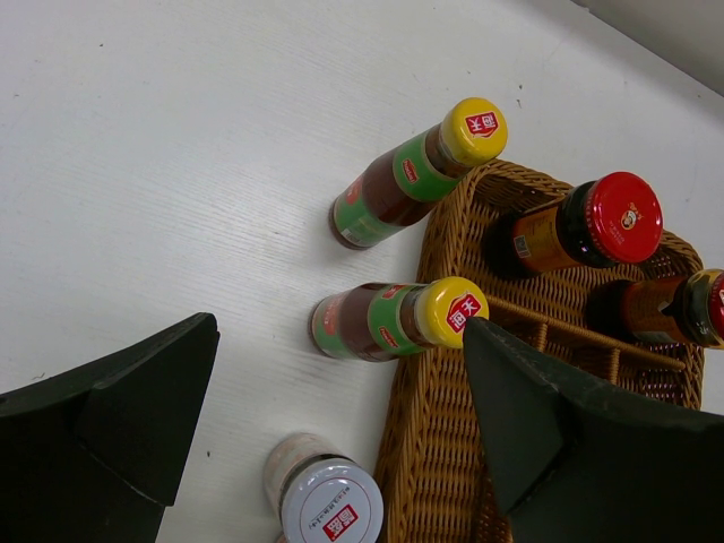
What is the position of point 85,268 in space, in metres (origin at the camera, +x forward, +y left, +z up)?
(0.322, 0.196, 0.005)

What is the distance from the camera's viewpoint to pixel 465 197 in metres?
0.363

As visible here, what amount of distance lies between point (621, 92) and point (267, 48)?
1.406 feet

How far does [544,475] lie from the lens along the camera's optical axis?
0.275 feet

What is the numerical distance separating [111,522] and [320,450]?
22.4 cm

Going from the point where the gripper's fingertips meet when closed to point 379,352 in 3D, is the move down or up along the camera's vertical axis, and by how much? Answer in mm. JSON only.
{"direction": "down", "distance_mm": 29}

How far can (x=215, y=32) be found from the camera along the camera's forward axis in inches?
14.92

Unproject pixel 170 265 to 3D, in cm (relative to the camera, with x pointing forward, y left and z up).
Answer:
(34.2, 14.1, 0.8)

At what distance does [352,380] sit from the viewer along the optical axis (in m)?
0.376

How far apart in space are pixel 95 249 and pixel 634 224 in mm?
389

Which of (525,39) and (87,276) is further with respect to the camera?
(525,39)

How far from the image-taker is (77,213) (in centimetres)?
32.6

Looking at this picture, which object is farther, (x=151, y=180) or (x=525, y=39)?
(x=525, y=39)

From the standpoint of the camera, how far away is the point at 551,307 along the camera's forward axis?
0.446 meters

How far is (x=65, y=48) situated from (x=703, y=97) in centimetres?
73.5

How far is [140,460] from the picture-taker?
3.94 inches

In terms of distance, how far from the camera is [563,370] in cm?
9.3

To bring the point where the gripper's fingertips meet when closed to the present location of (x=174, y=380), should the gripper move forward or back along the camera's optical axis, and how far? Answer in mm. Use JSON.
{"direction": "back", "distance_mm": 32}

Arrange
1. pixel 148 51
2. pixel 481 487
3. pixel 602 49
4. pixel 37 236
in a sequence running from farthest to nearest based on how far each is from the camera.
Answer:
1. pixel 602 49
2. pixel 481 487
3. pixel 148 51
4. pixel 37 236

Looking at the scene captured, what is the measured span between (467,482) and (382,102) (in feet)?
1.175

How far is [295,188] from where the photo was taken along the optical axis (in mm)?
383

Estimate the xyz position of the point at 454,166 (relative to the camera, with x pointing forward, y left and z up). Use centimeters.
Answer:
(23.5, -5.3, 5.8)

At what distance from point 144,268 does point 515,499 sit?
1.021 ft

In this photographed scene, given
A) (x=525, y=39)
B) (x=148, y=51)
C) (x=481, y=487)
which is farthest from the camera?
(x=525, y=39)

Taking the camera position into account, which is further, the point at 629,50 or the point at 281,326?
the point at 629,50

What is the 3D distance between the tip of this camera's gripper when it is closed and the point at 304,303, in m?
0.225

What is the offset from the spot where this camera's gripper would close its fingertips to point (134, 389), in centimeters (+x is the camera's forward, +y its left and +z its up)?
(-5.3, 4.3, -0.8)
